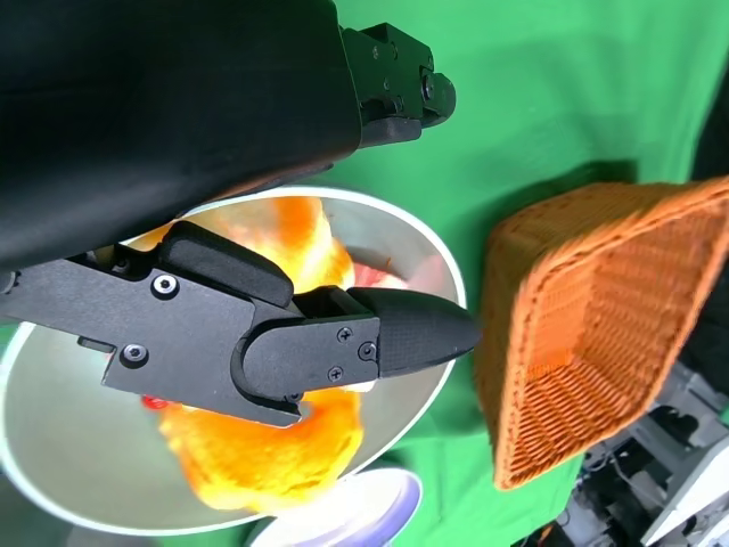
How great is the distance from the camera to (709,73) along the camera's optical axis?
0.346 metres

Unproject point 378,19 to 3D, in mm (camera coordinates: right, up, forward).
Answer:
(3, 127, 222)

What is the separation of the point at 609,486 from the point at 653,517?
0.166 meters

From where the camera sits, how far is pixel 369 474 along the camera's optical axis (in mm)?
448

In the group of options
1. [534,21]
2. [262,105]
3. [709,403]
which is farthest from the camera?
[709,403]

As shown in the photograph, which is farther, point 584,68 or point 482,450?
point 482,450

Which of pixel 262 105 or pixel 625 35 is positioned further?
pixel 625 35

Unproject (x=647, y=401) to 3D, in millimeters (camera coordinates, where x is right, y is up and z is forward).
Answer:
(280, -131, 451)

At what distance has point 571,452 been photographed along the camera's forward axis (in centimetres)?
44.9

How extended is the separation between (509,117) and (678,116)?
0.175 metres

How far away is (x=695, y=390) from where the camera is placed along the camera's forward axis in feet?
3.038

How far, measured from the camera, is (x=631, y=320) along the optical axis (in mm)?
423

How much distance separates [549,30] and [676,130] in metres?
0.180

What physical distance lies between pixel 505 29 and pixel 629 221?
5.39 inches

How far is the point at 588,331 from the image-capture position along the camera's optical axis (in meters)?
0.466

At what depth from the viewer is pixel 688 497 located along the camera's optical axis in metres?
1.161

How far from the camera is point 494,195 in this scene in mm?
328

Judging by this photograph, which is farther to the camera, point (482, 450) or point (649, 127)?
point (482, 450)

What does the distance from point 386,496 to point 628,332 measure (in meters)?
0.313

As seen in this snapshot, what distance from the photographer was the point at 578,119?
1.046 feet

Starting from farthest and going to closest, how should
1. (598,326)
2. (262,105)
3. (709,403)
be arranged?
(709,403) → (598,326) → (262,105)

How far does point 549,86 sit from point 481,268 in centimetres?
14.3

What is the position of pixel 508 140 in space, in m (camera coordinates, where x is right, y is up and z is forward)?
(0.092, 0.091, 0.305)
